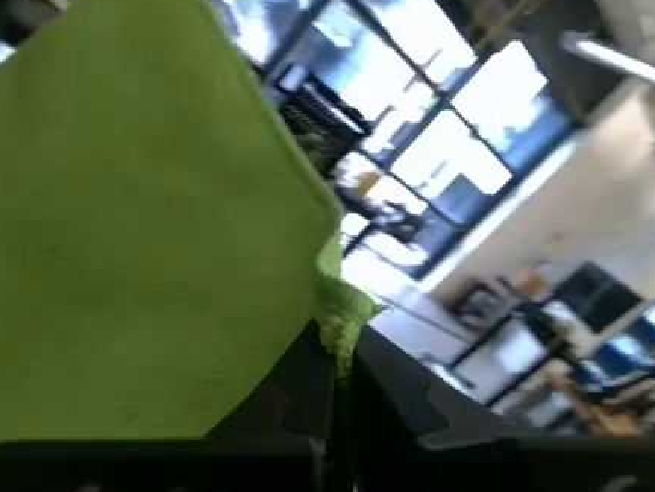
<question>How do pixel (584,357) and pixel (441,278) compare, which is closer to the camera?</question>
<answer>Pixel (584,357)</answer>
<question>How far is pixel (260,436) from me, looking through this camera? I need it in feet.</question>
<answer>0.2 feet</answer>
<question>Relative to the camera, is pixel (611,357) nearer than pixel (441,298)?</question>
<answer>Yes</answer>
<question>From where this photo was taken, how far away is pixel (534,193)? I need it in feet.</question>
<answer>12.0 feet</answer>
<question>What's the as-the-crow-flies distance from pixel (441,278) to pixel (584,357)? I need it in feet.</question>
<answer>3.6 feet</answer>
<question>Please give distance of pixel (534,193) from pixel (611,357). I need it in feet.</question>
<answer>4.0 feet</answer>
